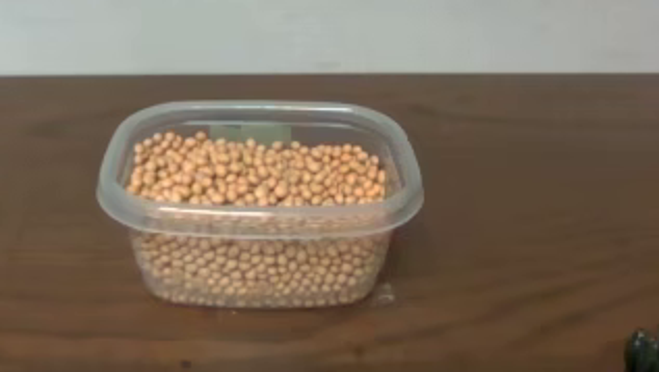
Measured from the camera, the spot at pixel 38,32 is 551 millimeters away.
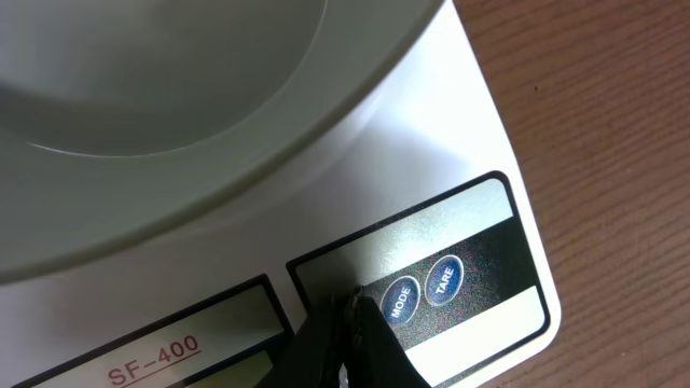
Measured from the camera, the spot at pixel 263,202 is 91 millimeters away.
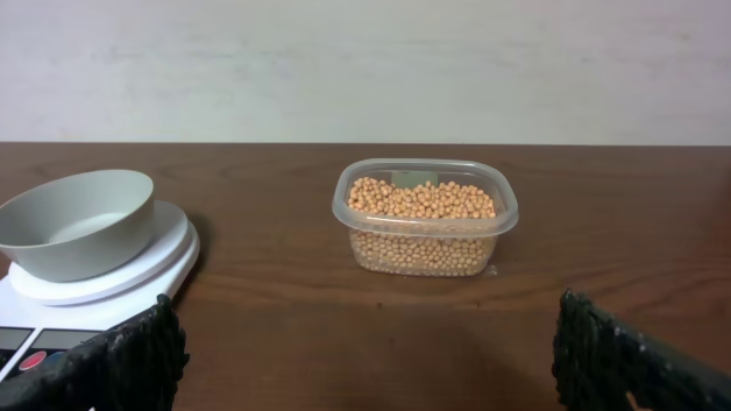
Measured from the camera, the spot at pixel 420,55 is 552 millimeters away.
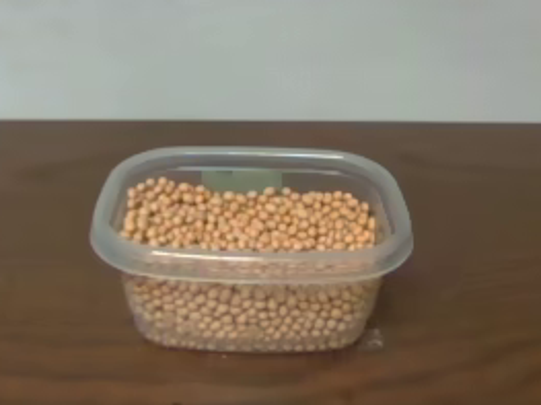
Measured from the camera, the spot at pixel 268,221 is 372 millimeters away.
